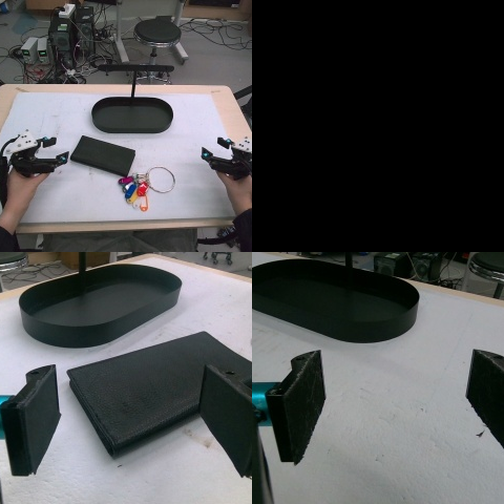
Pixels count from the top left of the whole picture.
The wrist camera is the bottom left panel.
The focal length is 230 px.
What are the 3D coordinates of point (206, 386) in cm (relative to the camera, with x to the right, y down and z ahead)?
(3.6, 0.4, 10.5)

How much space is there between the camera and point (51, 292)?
35.9 cm

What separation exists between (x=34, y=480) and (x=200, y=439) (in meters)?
0.134

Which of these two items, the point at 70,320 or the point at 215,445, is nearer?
the point at 215,445

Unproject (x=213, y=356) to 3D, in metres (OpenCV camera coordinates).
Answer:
(0.097, -0.024, 0.262)

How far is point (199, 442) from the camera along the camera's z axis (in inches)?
7.60

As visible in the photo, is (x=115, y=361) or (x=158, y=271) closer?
(x=115, y=361)

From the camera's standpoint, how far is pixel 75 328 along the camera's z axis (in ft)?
0.841

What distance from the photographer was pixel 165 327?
1.103 feet

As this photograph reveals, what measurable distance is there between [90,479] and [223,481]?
0.315ft

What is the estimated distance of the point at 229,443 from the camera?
8.7cm

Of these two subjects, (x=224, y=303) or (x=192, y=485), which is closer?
(x=192, y=485)

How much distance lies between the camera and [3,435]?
76 mm

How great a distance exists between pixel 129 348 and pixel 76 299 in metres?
0.161

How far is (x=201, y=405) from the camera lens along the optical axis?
0.111 meters

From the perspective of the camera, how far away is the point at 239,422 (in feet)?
0.264

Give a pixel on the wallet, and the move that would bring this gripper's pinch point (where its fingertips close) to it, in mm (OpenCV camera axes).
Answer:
(160, 384), offset (31, -1, 104)

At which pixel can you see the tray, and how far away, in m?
[96, 305], 0.370 m

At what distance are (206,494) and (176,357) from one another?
0.451 feet
